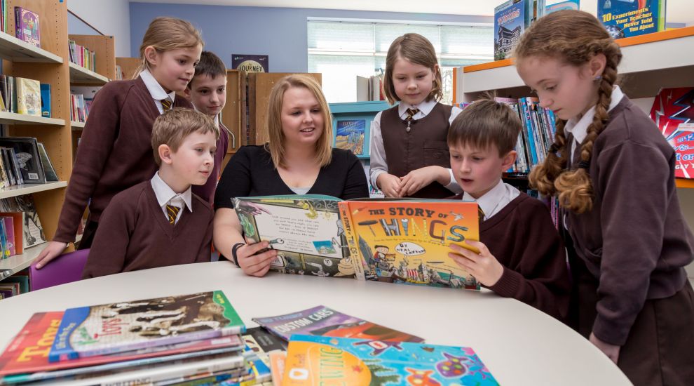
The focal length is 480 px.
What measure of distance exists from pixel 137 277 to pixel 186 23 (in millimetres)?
1042

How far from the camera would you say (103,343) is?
59cm

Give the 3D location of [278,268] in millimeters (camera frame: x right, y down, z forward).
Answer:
(-171, 189, 1195)

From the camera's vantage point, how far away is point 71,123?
337 centimetres

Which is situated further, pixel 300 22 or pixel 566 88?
pixel 300 22

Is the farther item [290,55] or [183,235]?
[290,55]

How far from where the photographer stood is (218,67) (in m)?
2.21

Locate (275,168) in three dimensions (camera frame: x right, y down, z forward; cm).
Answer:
(-24, -8, 162)

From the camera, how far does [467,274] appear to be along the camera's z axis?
1.03 m

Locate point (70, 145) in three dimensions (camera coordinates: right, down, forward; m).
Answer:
(-1.91, -0.33, 3.29)

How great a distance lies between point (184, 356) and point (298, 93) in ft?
3.72

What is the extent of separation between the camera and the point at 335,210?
105cm

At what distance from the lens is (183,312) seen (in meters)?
0.71

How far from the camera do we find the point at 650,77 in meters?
1.78

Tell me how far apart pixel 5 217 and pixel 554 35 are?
292 cm

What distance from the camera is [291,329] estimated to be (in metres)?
0.80

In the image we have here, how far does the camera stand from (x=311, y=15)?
23.6 feet

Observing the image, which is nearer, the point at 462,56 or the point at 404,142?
the point at 404,142

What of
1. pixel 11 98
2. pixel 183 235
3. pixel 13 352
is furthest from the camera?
pixel 11 98

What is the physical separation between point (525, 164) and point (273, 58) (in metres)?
5.71

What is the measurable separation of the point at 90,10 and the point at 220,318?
18.0 feet

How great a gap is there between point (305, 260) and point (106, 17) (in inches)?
226

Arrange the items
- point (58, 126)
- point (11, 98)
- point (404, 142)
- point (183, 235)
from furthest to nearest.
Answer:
point (58, 126) > point (11, 98) > point (404, 142) > point (183, 235)
